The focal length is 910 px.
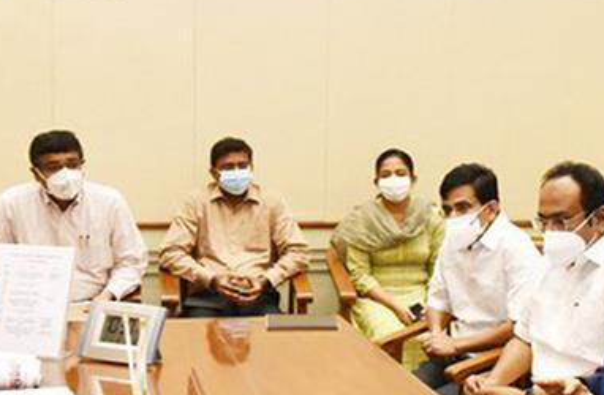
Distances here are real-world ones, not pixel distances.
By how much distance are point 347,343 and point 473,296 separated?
106cm

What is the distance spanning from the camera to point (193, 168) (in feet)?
14.9

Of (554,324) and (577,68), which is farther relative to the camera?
(577,68)

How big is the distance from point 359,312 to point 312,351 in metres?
1.62

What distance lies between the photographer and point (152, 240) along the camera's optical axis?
4515mm

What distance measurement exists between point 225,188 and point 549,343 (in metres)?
1.80

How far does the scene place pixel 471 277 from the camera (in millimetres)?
3546

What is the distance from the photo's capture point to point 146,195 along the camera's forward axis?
449 cm

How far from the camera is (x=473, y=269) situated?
11.6 ft

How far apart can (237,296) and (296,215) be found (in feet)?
2.83

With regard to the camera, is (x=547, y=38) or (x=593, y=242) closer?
(x=593, y=242)

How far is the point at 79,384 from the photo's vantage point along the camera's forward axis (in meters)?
2.13

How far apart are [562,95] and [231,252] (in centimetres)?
211

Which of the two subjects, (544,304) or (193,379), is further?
(544,304)

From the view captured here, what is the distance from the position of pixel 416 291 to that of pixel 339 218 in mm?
639

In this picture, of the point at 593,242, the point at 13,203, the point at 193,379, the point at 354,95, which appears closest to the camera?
the point at 193,379

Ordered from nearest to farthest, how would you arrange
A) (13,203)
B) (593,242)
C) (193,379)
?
(193,379)
(593,242)
(13,203)

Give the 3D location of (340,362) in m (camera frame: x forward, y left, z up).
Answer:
(2.41, -0.10, -0.44)

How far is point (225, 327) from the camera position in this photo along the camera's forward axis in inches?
110

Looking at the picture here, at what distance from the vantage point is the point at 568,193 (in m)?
2.80

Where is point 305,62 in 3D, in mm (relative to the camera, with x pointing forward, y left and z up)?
(4709, -16, 687)

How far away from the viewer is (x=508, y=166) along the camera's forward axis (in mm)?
5065

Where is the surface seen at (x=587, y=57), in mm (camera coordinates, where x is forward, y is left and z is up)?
(5183, -1552, 761)
